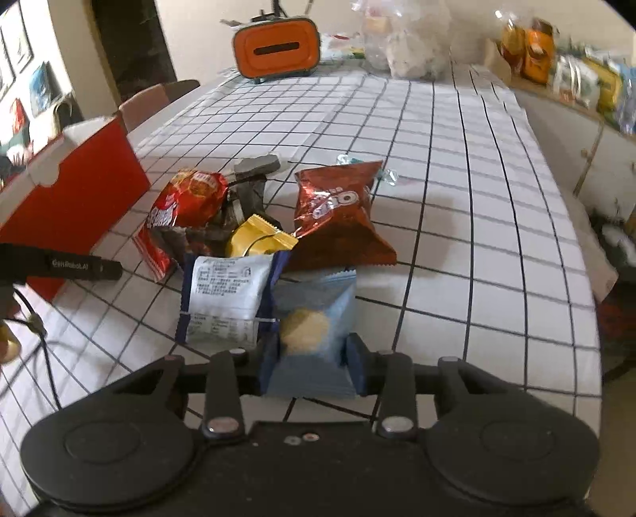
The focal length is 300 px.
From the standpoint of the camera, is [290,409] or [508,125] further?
[508,125]

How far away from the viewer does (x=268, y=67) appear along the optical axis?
52.5 cm

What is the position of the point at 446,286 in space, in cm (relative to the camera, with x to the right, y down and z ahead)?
(9.6, 1.1, 19.6)

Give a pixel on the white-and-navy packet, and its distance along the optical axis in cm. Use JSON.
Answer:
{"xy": [227, 294], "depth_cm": 16.7}

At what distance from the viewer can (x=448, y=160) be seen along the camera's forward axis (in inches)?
11.53

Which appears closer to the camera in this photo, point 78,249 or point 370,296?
point 370,296

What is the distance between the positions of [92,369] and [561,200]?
0.49 m

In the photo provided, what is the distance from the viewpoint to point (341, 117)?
0.38 metres

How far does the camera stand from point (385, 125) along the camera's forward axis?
0.36 m

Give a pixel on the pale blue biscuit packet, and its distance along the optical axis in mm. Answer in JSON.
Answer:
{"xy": [314, 318], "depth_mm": 142}

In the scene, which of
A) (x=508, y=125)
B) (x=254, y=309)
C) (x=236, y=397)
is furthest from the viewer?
(x=508, y=125)

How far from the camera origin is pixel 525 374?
5.74 inches

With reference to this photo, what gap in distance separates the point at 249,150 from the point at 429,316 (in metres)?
0.29

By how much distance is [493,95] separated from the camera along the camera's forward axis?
1.414 ft

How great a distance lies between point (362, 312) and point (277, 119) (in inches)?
13.65

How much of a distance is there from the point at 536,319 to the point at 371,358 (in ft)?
0.51

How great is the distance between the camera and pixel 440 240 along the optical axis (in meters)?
0.22

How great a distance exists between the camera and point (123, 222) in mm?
295

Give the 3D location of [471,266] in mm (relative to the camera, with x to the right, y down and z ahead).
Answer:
(121, -4, 203)
